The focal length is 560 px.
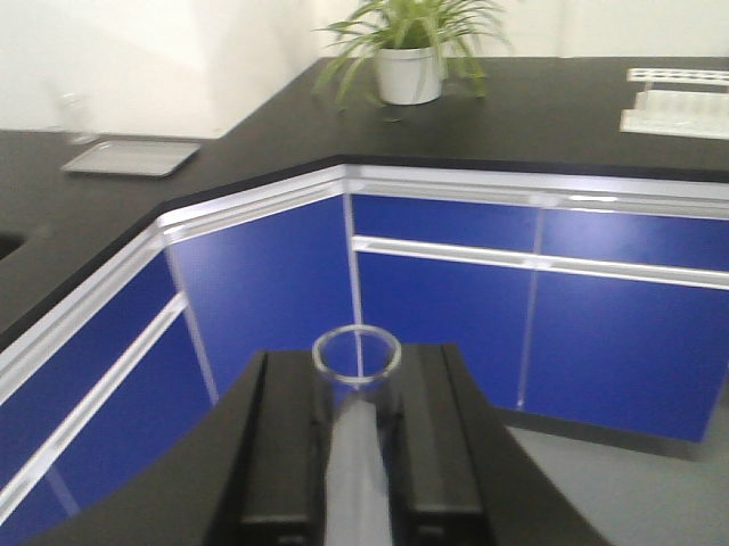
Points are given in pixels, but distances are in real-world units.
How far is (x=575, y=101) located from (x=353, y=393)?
4.206ft

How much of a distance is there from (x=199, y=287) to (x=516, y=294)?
0.653 meters

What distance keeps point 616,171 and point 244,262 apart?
0.708 meters

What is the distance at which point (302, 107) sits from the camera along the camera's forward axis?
133.5cm

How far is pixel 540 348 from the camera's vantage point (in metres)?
1.248

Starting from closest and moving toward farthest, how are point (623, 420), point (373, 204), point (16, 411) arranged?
point (16, 411)
point (373, 204)
point (623, 420)

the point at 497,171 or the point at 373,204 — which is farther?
the point at 373,204

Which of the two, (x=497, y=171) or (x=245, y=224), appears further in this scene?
(x=245, y=224)

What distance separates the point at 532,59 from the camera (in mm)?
1527

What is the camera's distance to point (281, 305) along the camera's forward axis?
4.024 feet

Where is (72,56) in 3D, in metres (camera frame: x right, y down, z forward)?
(-0.595, -0.411, 1.196)

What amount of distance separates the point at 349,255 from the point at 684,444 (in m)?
0.946

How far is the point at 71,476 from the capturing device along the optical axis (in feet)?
2.833

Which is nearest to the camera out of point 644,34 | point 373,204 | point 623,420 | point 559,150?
point 559,150

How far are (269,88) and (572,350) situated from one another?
0.948 metres

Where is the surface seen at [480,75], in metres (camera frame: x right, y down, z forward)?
(0.303, -0.414, 1.339)

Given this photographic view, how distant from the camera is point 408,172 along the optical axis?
1087 millimetres

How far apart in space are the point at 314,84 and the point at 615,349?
96.6 cm

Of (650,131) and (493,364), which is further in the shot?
(493,364)

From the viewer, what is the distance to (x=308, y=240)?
1.177m

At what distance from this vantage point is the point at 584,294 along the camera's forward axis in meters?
1.137

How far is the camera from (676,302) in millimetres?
1089

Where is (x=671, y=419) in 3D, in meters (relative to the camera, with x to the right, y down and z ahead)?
(0.705, 0.377, 1.251)
